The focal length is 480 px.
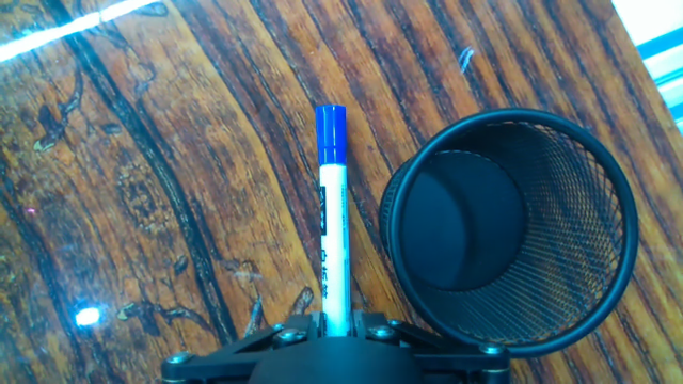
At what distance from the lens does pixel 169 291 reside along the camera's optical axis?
268 mm

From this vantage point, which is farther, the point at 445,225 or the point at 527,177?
the point at 445,225

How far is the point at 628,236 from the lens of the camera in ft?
0.577

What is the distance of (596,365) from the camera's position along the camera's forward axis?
0.887 feet

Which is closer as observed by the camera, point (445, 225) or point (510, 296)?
point (510, 296)

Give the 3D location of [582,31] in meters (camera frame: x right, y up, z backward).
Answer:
(0.134, 0.088, -0.274)

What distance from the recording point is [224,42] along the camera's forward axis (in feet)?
0.892

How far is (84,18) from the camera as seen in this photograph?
271 mm

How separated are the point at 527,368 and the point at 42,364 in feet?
0.882

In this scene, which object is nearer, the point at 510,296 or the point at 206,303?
the point at 510,296

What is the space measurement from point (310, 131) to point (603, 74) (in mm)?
169

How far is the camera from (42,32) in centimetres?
27.1

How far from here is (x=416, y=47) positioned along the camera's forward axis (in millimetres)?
273

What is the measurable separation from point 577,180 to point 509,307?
0.219ft

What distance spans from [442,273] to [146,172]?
17.4 cm

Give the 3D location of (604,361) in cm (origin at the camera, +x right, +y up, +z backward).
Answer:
(14.5, -9.7, -27.0)

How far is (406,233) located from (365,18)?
123 mm

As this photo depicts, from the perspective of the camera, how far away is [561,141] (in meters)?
0.182

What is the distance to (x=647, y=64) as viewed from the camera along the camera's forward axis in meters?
0.277

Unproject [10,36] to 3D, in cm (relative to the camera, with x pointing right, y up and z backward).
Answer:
(-18.8, 8.4, -27.0)

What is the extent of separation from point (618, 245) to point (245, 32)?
0.696 feet
